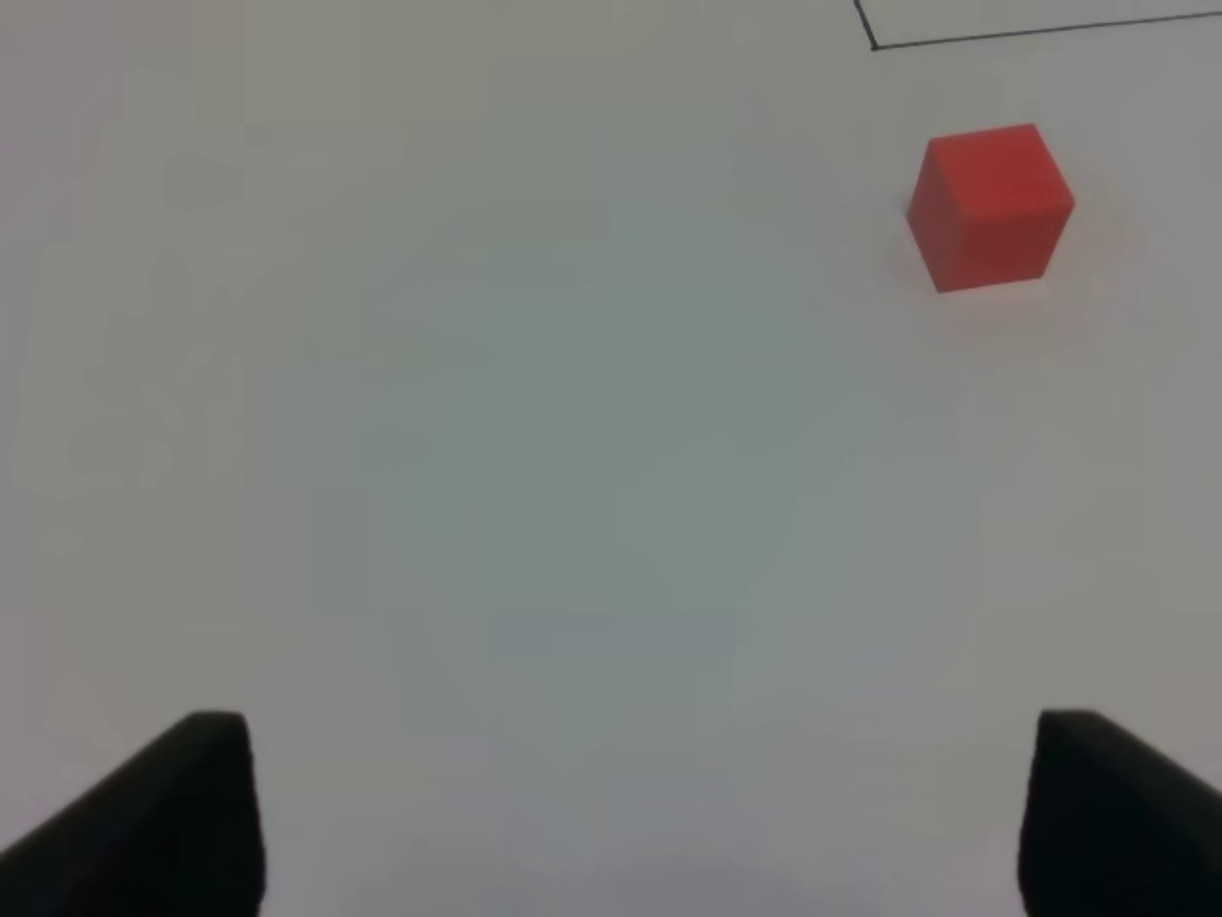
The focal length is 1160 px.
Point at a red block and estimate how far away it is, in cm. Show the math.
Position in the image: (990, 209)
Edge pixels: (910, 219), (1070, 194)
Apparent size = √((1070 - 910)² + (219 - 194)²) = 162 px
True size ≈ 5.8 cm
Distance = focal length · true size / apparent size = 1160 · 5.8 / 162 = 41.5 cm
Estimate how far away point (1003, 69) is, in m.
0.48
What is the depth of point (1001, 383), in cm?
39.3
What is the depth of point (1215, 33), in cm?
48.8
